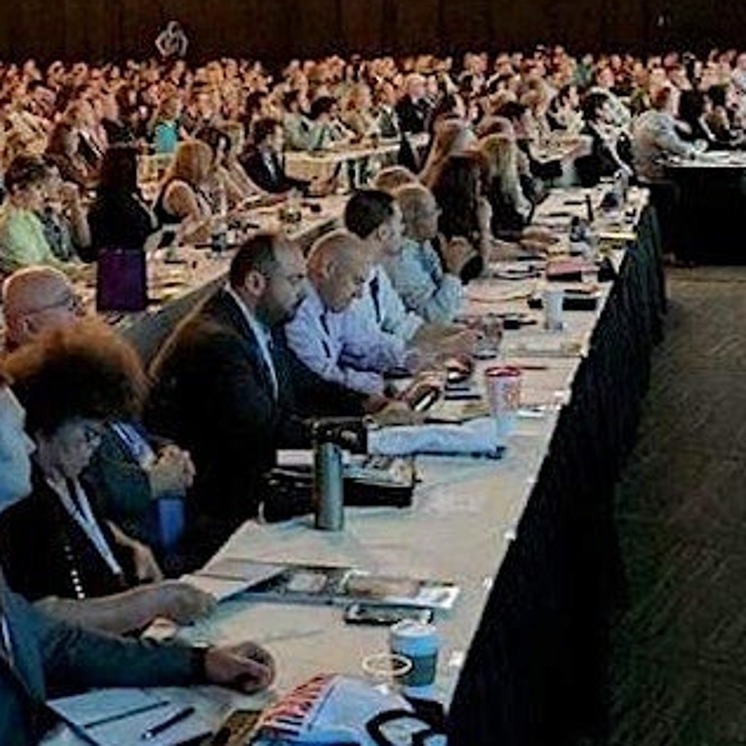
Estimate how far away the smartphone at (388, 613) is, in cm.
311.3
